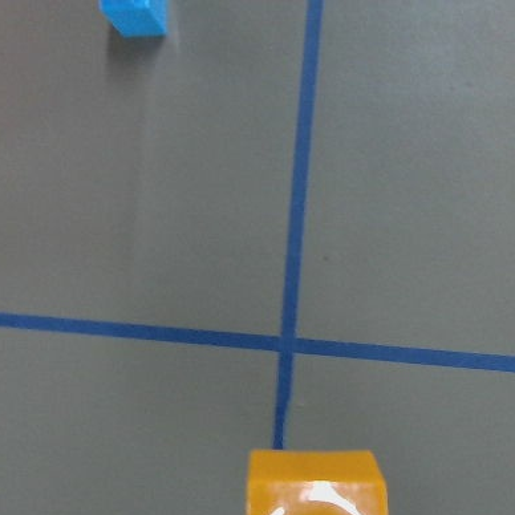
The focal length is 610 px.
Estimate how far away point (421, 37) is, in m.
0.384
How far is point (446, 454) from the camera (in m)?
0.385
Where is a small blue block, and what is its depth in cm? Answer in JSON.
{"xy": [142, 25], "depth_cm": 39.2}
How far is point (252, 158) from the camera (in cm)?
40.0
